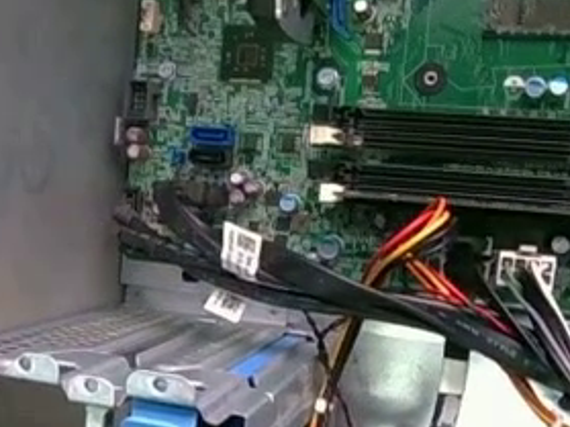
Prompt: Camera-to-spot at pixel (268, 50) range? No need to be exact.
Response: approximately 32 cm

Prompt: What's the as-the-crow-flies distance from the spot at pixel (268, 50) to the spot at pixel (460, 293)? No need to be exact.
Response: approximately 12 cm

Prompt: Please tell me the depth of the spot at pixel (509, 58) as seen from the camera. No need to be exact.
Response: approximately 30 cm

